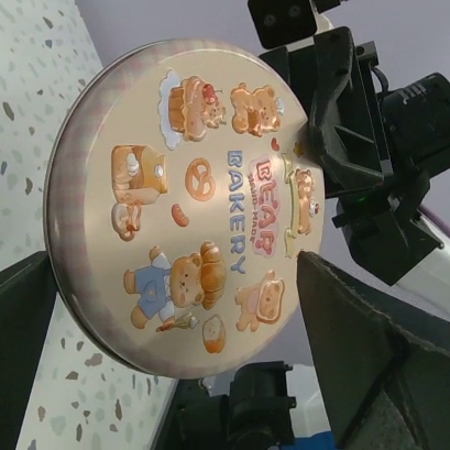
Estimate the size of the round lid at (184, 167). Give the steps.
True size ≈ 12.4 cm
Opposite edges: (184, 41), (184, 377)
Size in the image = 377 − 41 = 336 px
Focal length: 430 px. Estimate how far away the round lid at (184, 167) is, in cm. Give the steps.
Distance = focal length × true size ÷ size in the image = 430 × 12.4 ÷ 336 = 15.9 cm
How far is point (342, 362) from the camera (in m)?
0.103
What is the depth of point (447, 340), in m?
0.074
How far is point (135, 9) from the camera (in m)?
0.703
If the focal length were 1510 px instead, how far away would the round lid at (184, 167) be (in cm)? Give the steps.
Distance = focal length × true size ÷ size in the image = 1510 × 12.4 ÷ 336 = 55.7 cm
